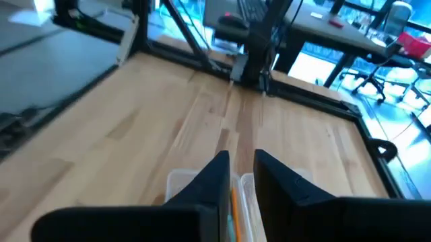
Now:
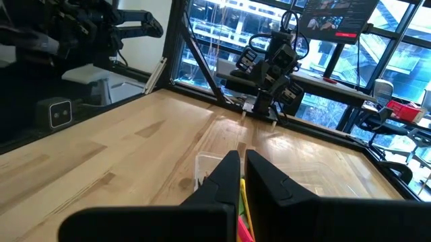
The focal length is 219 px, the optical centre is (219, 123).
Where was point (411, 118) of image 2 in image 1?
[421, 54]
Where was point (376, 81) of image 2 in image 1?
[393, 4]
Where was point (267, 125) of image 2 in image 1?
[256, 97]
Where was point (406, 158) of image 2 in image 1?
[404, 89]
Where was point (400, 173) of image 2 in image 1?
[386, 150]
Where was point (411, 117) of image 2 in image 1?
[421, 53]
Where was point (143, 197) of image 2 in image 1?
hidden
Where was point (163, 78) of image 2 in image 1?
[137, 41]
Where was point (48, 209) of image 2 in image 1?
out of view
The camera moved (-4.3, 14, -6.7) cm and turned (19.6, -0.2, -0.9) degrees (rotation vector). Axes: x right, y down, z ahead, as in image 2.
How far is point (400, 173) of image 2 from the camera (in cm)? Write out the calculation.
Match in image 1: (386, 150)
Lens distortion: small
Corrected for the turn = (386, 150) rotated by (-19.6, 0.2, 0.9) degrees = (405, 236)
Disparity in y = 236 - 173 = 63 px
Pixels from centre = 236 - 123 = 113 px
Depth = (focal length · move down - pixels from centre · move ahead) / disparity = (219 · 14 - 113 · (-6.7)) / 63 = (3066 - (-757.1)) / 63 = 3823.1 / 63 = 60.7 cm
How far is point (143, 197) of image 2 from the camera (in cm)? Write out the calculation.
Match in image 1: hidden, so can't triangulate
Estimated depth ≈ 30.8 cm
